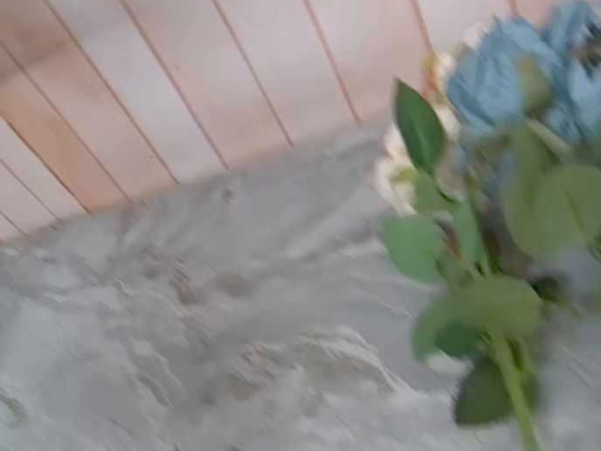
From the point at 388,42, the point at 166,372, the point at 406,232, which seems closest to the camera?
the point at 406,232

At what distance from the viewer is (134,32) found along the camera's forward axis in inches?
20.97

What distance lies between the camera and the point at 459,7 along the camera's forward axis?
1.562ft

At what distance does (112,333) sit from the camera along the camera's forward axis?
0.50 meters

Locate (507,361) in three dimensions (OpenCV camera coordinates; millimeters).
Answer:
(103, 65, 292)

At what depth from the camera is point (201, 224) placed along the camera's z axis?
537mm

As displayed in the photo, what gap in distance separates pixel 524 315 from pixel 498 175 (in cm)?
7.5

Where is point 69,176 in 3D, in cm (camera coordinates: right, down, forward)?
(-26.5, -4.9, 66.3)

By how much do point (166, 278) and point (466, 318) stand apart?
29.5 centimetres

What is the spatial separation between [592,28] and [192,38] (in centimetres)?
32.6

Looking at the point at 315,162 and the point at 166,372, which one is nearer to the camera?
the point at 166,372

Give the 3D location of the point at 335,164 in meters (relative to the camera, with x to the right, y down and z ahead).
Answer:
(0.026, -0.043, 0.498)

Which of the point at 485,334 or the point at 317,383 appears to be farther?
the point at 317,383

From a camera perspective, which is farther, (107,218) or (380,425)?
(107,218)

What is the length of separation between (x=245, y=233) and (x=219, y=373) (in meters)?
0.13

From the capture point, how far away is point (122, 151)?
62.7 cm

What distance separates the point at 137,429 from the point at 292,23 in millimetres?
327

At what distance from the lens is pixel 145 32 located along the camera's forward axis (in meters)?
0.53

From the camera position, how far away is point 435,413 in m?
0.32

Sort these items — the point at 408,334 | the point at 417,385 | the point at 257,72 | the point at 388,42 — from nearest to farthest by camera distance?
1. the point at 417,385
2. the point at 408,334
3. the point at 388,42
4. the point at 257,72

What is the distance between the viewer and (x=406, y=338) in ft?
1.17

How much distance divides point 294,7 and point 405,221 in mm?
204

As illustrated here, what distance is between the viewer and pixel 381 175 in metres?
0.39
